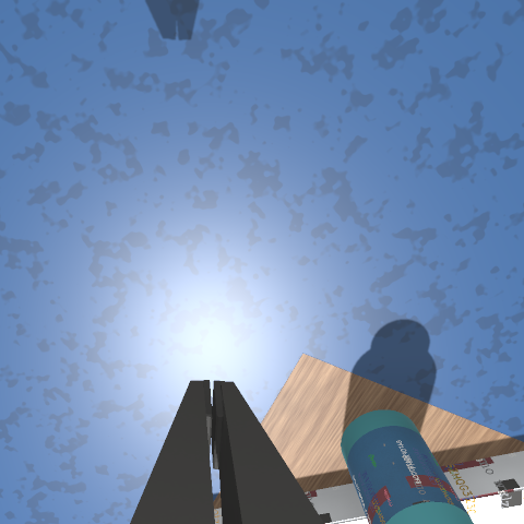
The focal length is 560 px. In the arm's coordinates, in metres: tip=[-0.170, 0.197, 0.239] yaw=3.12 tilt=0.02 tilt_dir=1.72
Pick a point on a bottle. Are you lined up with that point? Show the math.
Bottle: pixel (397, 473)
Where the gripper would land: (197, 231)
Gap right in the image ~ 0.105 m
Gap up in the image ~ -0.108 m
Image right, in the arm's axes = (cos(yaw), sin(yaw)) = (cos(3.12), sin(3.12)) = (-1.000, 0.022)
Image up, in the arm's axes = (-sin(yaw), cos(yaw)) = (-0.022, -1.000)
Move = gap right * image right + gap up * image up = 0.105 * (-1.000, 0.022) + (-0.108) * (-0.022, -1.000) = (-0.103, 0.110) m
New position = tip + move = (-0.170, 0.197) + (-0.103, 0.110) = (-0.273, 0.307) m
Distance to move = sqrt((-0.103)**2 + 0.110**2) = 0.151 m
Lined up (within 0.02 m)? 0.151 >= 0.02, so no
